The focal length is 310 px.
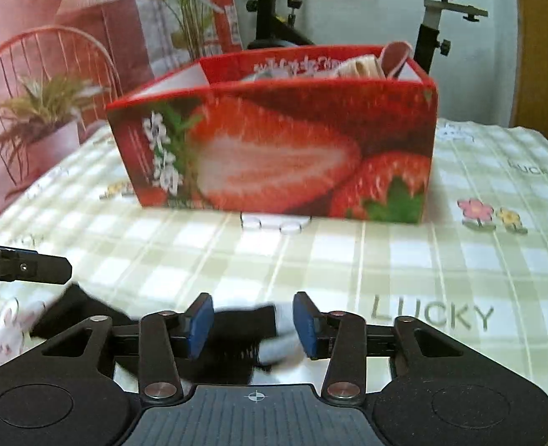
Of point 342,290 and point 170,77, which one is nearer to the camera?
point 342,290

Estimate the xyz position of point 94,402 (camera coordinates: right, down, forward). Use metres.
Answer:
(-0.034, 0.035, 0.046)

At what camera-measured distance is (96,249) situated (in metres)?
0.295

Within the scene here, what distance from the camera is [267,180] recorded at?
27.8 centimetres

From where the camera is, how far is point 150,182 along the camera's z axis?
318mm

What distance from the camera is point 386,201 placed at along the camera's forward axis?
259 mm

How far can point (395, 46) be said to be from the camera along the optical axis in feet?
0.968

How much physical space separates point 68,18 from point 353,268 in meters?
0.763

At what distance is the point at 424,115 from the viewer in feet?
0.667

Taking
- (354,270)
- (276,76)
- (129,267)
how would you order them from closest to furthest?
(354,270), (129,267), (276,76)

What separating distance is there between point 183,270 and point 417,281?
192 mm

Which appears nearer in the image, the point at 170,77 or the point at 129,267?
the point at 129,267

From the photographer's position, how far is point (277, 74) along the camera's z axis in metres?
0.422

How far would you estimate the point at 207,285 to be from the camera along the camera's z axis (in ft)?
0.798

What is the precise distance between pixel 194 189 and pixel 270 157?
0.092 m

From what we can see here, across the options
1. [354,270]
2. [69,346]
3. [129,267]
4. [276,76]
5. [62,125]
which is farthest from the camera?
[62,125]

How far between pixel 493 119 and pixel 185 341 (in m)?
1.248

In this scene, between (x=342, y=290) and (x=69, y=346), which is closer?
(x=69, y=346)

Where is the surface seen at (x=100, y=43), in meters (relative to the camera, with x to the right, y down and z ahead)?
(-0.413, -0.439, 0.576)

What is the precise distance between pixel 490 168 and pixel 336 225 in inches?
9.44

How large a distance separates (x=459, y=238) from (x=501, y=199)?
0.099 meters

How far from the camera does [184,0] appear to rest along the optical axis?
725 mm

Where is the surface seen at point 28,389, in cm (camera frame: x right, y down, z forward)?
(-5.1, 3.5, 4.3)
